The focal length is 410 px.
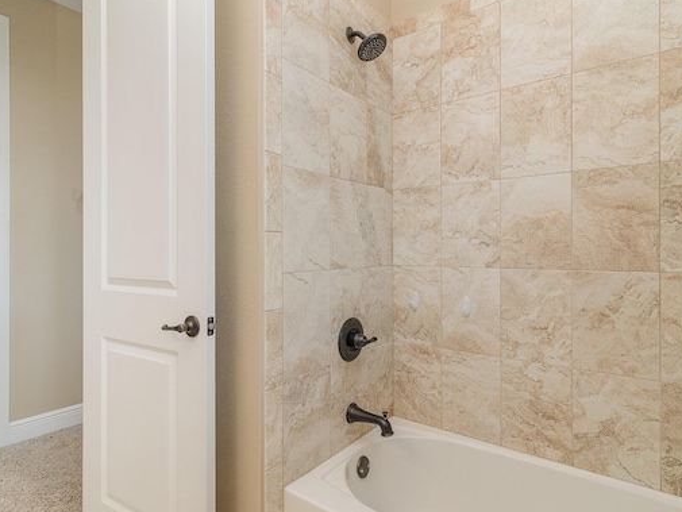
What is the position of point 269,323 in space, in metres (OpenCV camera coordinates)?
(-0.22, 0.21, 1.29)

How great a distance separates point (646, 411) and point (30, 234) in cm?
318

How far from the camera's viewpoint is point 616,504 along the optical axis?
4.36 ft

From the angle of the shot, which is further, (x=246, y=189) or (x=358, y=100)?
(x=358, y=100)

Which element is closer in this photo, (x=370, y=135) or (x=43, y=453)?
(x=370, y=135)

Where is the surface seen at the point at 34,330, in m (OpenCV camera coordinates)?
(-1.86, 0.45, 2.53)

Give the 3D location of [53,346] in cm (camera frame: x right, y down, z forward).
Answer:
(-181, 57, 262)

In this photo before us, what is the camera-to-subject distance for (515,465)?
4.98 feet

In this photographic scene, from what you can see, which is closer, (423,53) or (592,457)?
(592,457)

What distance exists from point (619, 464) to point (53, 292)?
10.1 ft

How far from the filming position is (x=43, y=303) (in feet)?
8.44

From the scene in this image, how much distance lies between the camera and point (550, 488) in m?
1.45

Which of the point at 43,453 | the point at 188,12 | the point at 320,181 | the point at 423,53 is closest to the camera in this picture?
the point at 188,12

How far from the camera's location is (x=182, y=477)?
1.25 m

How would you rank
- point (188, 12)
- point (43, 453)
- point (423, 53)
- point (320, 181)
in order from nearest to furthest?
1. point (188, 12)
2. point (320, 181)
3. point (423, 53)
4. point (43, 453)

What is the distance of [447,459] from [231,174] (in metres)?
1.39

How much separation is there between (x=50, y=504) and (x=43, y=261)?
4.62ft

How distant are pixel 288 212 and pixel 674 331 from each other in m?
1.29

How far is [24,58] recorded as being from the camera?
8.17 ft

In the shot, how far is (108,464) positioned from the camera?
148 cm

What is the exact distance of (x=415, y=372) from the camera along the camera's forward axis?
6.01 feet

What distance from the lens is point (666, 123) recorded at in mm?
1265

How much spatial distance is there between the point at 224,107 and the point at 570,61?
1222 millimetres
